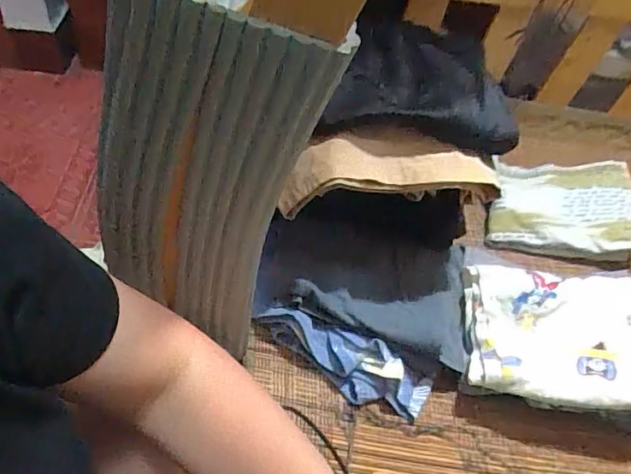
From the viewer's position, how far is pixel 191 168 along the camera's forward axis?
1.220 feet

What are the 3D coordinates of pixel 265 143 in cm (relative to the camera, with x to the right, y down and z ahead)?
(-3.5, -6.3, 32.9)

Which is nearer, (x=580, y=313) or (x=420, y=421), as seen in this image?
(x=420, y=421)

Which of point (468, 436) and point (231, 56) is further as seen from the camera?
point (468, 436)

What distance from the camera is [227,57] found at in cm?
26.7

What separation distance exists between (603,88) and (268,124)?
2.557 ft

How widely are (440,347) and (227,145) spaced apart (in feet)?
1.15

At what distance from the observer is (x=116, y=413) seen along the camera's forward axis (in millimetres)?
307

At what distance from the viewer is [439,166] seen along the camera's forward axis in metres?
0.55

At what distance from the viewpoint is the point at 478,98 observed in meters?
0.59

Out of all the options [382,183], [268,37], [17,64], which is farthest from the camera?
[17,64]

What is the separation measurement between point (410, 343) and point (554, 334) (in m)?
0.18

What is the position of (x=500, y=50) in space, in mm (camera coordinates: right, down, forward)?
(288, -296, 837)

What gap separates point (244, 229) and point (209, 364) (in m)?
0.12

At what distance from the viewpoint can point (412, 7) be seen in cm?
77.6

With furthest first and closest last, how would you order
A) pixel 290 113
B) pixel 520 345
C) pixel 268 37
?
pixel 520 345
pixel 290 113
pixel 268 37

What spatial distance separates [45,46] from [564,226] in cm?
137.0

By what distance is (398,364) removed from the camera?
1.858 feet

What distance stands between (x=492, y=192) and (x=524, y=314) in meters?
0.17

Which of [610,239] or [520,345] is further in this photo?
[610,239]

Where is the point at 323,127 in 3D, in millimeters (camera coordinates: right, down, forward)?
(6, -117, 530)

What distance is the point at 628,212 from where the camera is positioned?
30.41 inches

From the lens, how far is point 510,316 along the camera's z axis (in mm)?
633
